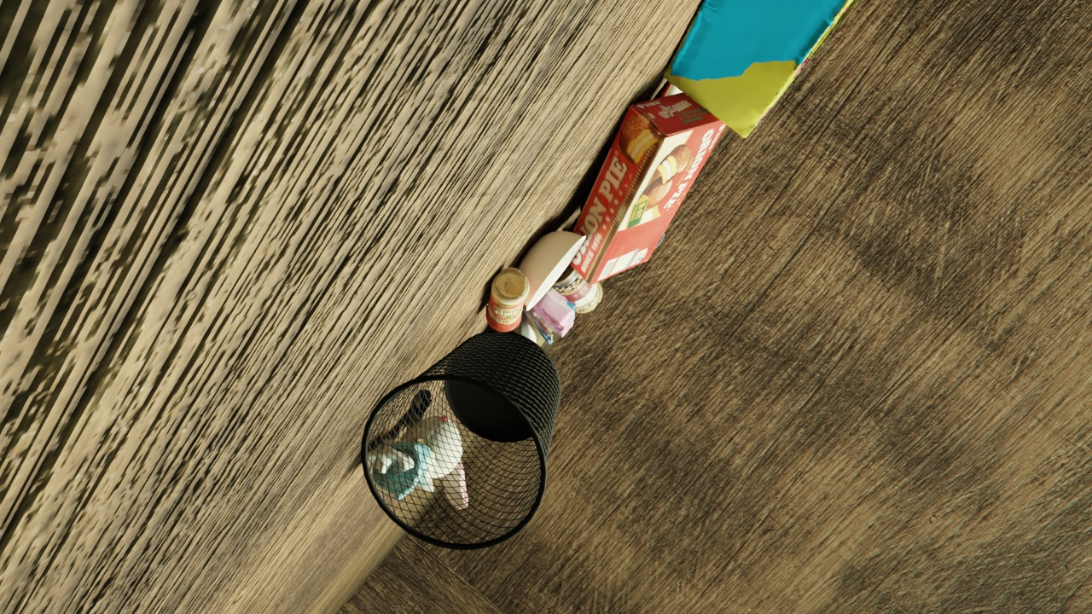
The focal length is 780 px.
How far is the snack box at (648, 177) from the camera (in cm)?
91.9
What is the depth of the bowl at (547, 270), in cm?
91.1
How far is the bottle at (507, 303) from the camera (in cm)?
86.7
